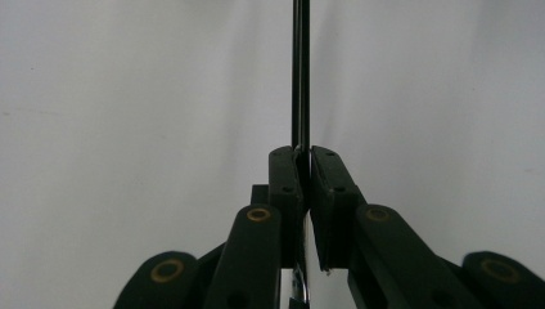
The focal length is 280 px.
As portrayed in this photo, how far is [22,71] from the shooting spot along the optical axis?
20.2 cm

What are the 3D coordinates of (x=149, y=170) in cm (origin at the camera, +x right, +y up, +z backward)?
(-8.0, -1.0, -18.1)

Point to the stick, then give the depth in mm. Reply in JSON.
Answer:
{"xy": [300, 77], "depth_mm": 94}

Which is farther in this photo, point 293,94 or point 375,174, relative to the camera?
point 375,174

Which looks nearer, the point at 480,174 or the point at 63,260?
the point at 480,174

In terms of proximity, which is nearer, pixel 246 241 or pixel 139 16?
pixel 246 241

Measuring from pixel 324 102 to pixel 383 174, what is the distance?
0.06m

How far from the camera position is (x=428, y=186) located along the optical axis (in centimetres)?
15.8

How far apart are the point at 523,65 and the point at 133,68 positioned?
24.2 centimetres

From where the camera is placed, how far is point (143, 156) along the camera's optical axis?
18.3 cm

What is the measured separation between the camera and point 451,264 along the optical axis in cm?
6.2

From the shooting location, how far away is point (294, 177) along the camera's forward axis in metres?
0.08

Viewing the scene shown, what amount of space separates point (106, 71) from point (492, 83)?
0.808 feet

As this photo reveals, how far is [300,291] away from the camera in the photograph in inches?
3.47

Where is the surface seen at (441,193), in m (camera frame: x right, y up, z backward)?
(0.095, -0.022, -0.157)

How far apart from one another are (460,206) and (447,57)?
0.09 meters

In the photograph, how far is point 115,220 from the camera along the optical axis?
18.0 centimetres

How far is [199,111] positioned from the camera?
0.593 ft
